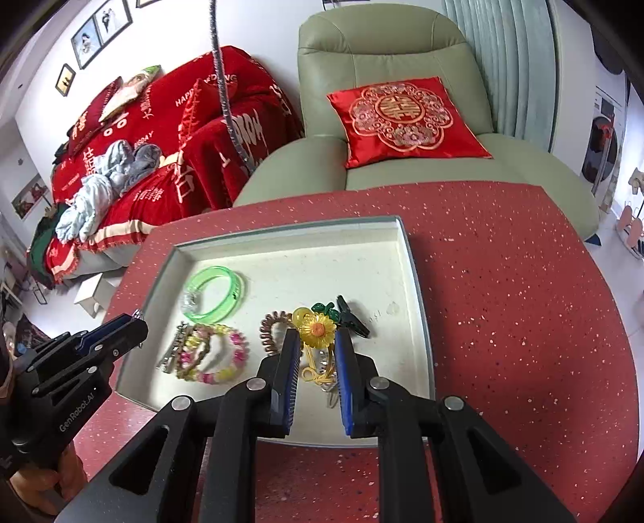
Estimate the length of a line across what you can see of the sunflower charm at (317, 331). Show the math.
Real span: about 1.9 cm
Endpoints: (310, 346), (325, 315)
Span in the image = sqrt((325 - 310)^2 + (346 - 315)^2) = 34 px
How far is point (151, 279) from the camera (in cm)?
33.3
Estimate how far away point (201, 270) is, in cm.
28.3
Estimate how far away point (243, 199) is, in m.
0.527
